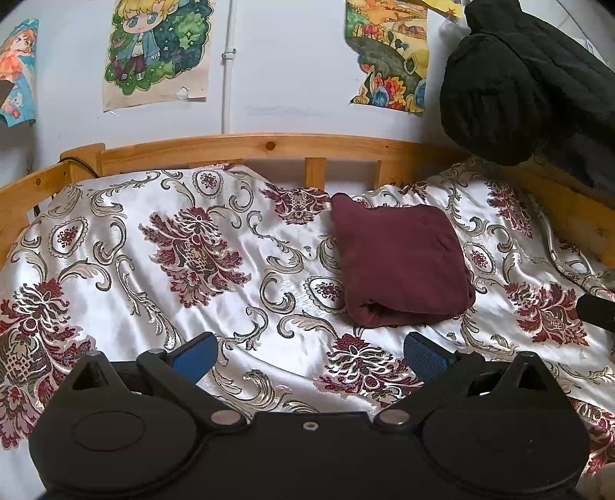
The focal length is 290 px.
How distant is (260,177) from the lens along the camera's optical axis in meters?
0.578

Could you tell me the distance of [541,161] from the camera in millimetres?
502

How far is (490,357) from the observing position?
0.299m

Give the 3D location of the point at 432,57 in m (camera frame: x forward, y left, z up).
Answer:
(0.606, -0.333, 0.588)

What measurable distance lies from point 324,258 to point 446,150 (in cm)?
50.9

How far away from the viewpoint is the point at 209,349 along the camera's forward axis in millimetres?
128

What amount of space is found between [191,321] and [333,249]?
263 mm

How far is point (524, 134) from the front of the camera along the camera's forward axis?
1.382 ft

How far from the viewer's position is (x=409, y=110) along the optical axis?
67.2 cm

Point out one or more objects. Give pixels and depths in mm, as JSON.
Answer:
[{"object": "glossy satin bedspread", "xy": [154, 269], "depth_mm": 307}, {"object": "soft maroon garment", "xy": [400, 265], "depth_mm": 411}]

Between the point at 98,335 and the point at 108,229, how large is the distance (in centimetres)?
15.2

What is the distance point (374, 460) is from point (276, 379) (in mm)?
230

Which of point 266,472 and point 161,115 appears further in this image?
point 161,115

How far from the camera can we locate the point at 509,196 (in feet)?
1.810

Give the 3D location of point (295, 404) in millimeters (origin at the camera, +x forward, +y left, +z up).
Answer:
(243, 18, -125)

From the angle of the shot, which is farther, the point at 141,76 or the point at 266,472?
the point at 141,76

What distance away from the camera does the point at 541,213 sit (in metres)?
0.527

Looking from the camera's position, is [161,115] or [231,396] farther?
[161,115]
